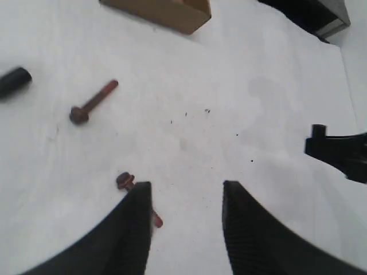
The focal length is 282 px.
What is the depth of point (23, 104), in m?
0.258
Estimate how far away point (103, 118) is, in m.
0.304
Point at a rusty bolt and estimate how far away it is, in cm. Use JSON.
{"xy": [124, 181], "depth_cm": 29.3}
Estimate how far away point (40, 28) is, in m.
0.289
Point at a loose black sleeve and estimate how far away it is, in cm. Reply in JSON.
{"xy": [12, 82], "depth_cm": 25.0}
